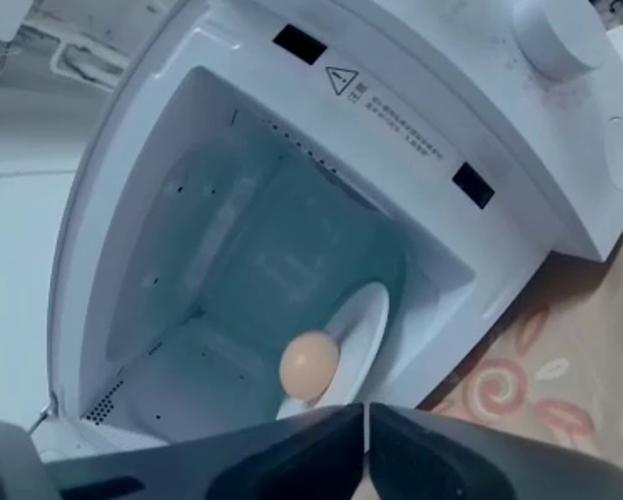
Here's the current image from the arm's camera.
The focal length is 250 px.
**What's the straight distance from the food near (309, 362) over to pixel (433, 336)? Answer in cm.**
8.8

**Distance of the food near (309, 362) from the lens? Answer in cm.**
16.7

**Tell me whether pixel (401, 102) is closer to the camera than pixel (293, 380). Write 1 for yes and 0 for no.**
1

